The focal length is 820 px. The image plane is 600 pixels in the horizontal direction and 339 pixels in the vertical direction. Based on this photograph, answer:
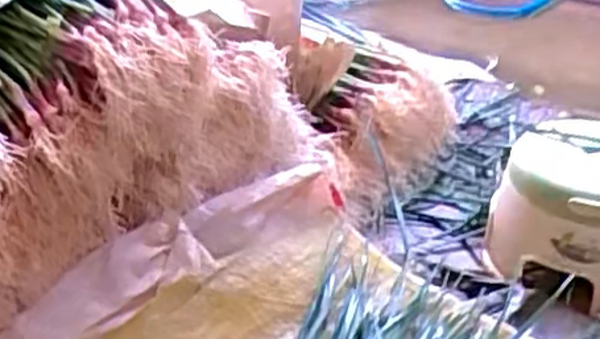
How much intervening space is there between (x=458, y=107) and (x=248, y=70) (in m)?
0.69

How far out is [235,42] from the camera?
3.750ft

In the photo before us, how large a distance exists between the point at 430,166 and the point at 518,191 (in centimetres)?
32.3

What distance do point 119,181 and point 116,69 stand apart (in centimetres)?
12.6

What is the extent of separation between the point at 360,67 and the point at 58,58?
74.7 centimetres

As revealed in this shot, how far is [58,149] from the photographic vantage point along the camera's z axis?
839 mm

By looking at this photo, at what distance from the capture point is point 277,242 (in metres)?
1.09

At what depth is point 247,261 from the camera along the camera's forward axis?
3.404ft

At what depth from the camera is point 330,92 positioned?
140.8cm

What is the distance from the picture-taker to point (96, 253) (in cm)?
98.3

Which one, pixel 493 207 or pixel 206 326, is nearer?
pixel 206 326

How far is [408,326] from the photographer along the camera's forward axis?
102.3 cm

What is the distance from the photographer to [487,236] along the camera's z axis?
4.322 feet

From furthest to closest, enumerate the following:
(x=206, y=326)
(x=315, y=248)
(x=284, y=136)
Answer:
(x=284, y=136), (x=315, y=248), (x=206, y=326)

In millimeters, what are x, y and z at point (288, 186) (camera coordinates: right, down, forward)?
(-17, 24, 1137)

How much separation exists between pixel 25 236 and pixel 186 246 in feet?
0.70

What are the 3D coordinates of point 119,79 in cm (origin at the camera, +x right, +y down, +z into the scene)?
(-19.2, -9.6, 86.8)

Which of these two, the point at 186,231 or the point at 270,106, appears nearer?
the point at 186,231

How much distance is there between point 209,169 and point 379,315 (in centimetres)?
29.0

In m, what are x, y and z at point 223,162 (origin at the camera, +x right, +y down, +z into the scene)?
(-0.102, -0.009, 1.085)

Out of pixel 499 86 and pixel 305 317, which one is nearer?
pixel 305 317

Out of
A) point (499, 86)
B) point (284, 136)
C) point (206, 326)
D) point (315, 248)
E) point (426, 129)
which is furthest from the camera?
point (499, 86)

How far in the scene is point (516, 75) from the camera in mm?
1902
